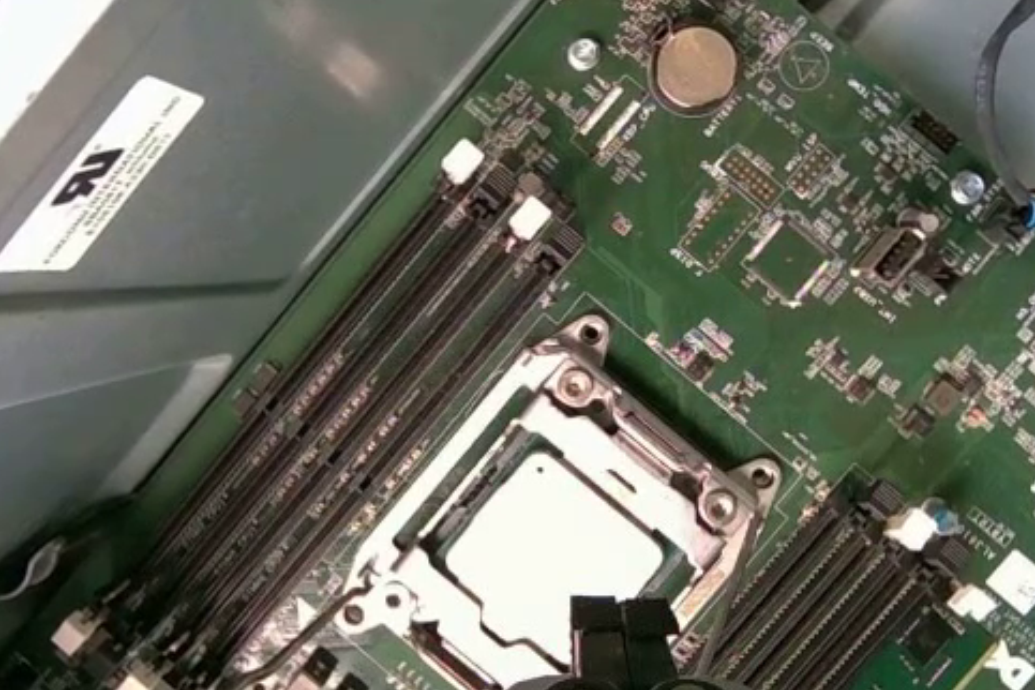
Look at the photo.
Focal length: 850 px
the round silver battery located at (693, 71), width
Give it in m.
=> 0.020 m
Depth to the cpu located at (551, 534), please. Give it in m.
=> 0.206 m
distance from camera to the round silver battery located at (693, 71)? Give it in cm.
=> 20.5 cm
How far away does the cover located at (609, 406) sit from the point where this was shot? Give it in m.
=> 0.208 m
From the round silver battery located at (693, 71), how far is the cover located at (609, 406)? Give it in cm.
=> 8.4 cm
